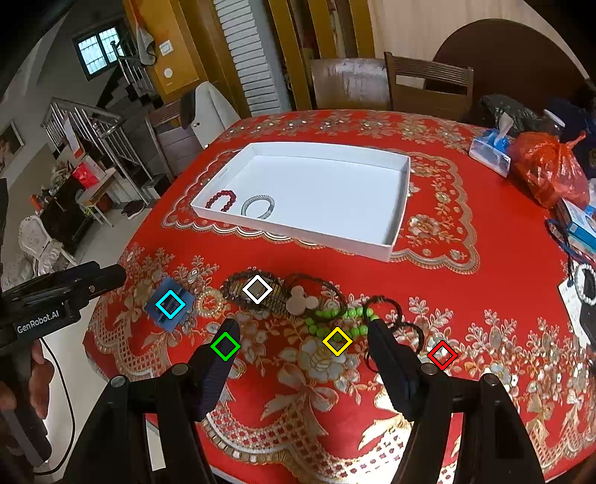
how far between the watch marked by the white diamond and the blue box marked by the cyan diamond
12.7 centimetres.
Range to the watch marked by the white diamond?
26.9 centimetres.
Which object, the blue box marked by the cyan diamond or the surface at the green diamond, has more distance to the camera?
The blue box marked by the cyan diamond.
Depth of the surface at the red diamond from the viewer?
19.7 centimetres.
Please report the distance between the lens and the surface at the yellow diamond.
23.0 centimetres.
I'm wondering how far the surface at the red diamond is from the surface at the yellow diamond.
11.8 centimetres.
